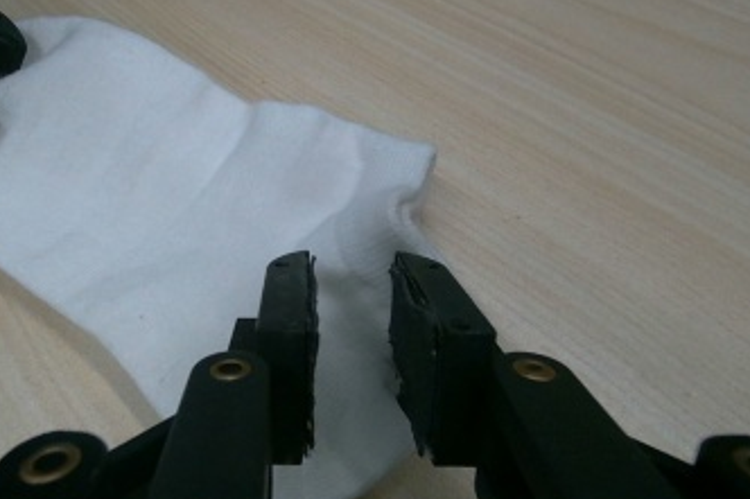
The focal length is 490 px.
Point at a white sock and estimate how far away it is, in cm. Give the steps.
Position in the image: (141, 184)
Edge pixels: (95, 333), (295, 106)
Size in the image = √((295 − 95)² + (333 − 106)²) = 303 px
Physical size ≈ 7.9 cm
Distance from the camera = focal length × physical size / size in the image = 490 × 7.9 / 303 = 12.8 cm
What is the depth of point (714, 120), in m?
0.14
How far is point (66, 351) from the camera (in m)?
0.13
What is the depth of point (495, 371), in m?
0.07
